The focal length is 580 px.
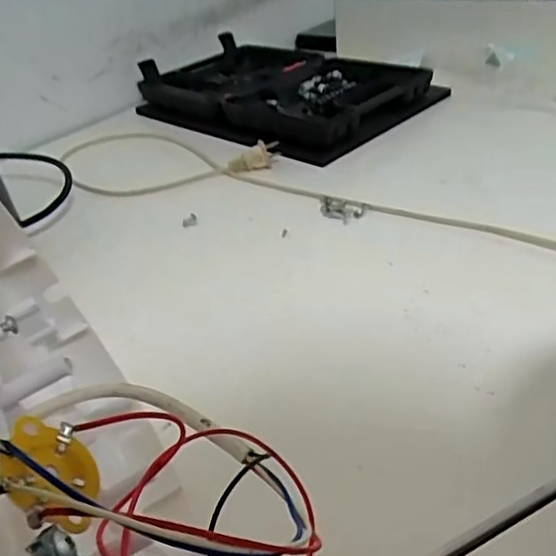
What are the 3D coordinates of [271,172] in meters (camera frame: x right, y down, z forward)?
(-0.007, -0.110, 0.610)

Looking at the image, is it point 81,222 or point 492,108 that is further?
point 492,108

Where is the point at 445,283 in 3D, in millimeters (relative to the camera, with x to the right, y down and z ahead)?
(119, 4, 410)

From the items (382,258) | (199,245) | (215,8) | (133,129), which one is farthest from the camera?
(215,8)

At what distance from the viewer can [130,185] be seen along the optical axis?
627 millimetres

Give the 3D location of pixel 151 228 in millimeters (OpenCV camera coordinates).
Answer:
(-117, -46, 543)

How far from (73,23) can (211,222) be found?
421mm

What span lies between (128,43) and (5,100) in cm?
17.9

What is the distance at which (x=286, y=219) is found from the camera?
1.756 feet

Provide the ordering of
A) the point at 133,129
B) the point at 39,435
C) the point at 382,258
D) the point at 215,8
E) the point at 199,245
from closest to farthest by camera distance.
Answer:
the point at 39,435 → the point at 382,258 → the point at 199,245 → the point at 133,129 → the point at 215,8

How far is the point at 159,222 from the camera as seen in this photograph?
0.547m

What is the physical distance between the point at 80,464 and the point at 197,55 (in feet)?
2.772

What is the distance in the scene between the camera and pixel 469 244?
17.79 inches

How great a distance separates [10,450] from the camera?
137 mm

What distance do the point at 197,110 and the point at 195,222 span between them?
0.260 m

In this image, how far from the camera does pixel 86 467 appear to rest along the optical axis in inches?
5.94

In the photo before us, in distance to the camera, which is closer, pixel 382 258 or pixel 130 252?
pixel 382 258

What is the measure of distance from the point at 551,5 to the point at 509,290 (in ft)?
1.564

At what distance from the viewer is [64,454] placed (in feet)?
0.489

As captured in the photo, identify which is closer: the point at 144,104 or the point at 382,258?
the point at 382,258

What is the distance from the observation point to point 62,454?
14.9cm

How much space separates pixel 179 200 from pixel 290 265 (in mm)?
166

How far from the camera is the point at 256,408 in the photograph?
15.35 inches
